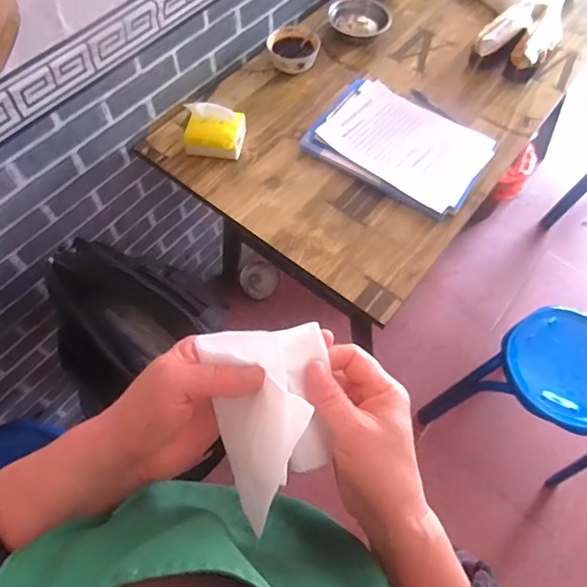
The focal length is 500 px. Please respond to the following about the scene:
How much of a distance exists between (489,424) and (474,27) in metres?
1.060

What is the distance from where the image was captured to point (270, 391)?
0.312m

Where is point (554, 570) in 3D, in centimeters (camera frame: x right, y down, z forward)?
(65.8, 69.6, 129.1)

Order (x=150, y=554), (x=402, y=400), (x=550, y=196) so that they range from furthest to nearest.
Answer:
(x=550, y=196)
(x=402, y=400)
(x=150, y=554)

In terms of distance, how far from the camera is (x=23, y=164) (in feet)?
2.682

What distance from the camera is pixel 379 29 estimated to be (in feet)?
3.614

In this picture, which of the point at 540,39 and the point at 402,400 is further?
the point at 540,39

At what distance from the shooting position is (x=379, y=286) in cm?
83.7

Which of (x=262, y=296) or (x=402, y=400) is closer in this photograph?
(x=402, y=400)

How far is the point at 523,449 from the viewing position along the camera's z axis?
1.394 m

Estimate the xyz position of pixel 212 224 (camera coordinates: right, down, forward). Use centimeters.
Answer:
(-23.2, -19.8, 141.7)

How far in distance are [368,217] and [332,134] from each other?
0.182 m

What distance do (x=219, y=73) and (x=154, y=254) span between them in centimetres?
48.3

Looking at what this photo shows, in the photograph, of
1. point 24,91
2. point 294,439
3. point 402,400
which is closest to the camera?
point 294,439

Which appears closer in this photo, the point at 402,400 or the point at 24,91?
the point at 402,400

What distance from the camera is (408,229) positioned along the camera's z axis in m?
0.888

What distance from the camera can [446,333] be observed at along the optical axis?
61.88 inches

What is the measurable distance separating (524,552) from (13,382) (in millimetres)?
1320

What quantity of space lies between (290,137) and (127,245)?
1.539 ft

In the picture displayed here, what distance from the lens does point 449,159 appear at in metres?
0.928

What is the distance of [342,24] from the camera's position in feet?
3.647

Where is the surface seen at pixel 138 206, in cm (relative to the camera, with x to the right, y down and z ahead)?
(-34.8, -19.6, 111.5)

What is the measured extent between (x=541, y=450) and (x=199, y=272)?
108.5 centimetres
